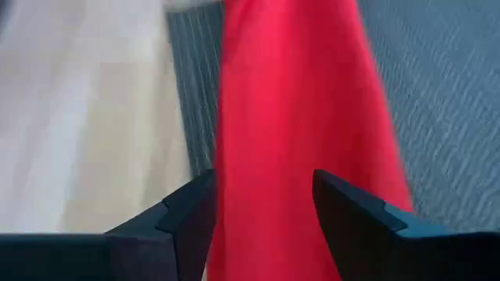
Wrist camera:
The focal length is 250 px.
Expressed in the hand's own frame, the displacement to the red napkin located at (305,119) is one inch right, zero inches up and three inches forward.
